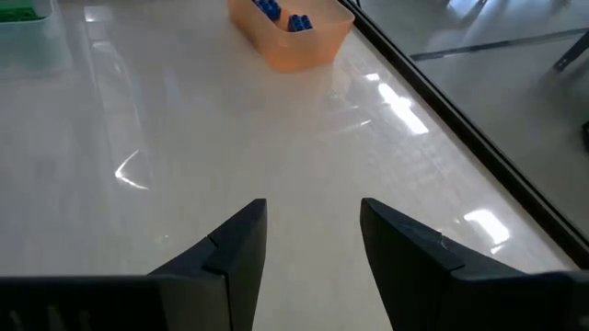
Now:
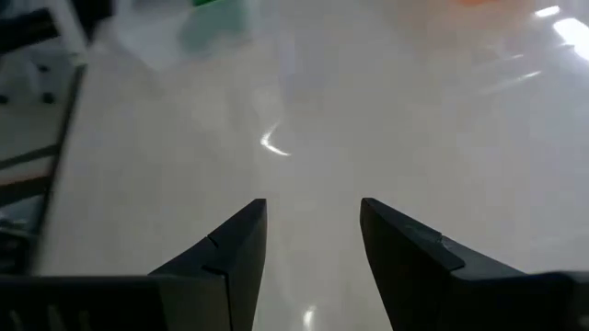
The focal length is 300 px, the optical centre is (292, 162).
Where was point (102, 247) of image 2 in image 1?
out of view
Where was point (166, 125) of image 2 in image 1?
out of view
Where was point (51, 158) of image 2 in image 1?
out of view
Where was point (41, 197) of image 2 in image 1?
out of view
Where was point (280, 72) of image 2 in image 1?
[93, 118]
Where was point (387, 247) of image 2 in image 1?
on the gripper
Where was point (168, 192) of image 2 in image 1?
out of view
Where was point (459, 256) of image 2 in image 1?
on the gripper
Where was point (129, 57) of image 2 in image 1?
out of view
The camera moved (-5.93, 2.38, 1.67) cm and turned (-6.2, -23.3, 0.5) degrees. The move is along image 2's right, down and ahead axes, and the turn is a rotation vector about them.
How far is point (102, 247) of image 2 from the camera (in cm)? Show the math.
In image 1: out of view, so can't triangulate
Depth by eye ≈ 28.5 cm
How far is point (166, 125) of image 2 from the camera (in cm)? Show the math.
In image 1: out of view, so can't triangulate
Depth by eye ≈ 35.2 cm
